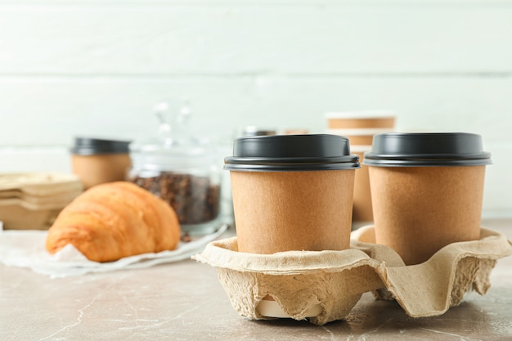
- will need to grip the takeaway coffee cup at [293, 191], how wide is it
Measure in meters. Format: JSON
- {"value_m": 0.073}
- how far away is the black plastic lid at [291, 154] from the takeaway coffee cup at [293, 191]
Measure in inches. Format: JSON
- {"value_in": 0.9}
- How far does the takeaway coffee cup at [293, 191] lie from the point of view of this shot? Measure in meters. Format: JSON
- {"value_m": 0.558}
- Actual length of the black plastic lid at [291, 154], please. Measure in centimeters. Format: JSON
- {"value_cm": 8.1}
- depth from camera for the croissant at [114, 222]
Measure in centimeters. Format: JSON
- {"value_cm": 78.8}
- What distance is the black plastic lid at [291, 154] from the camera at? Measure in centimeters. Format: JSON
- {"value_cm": 55.6}
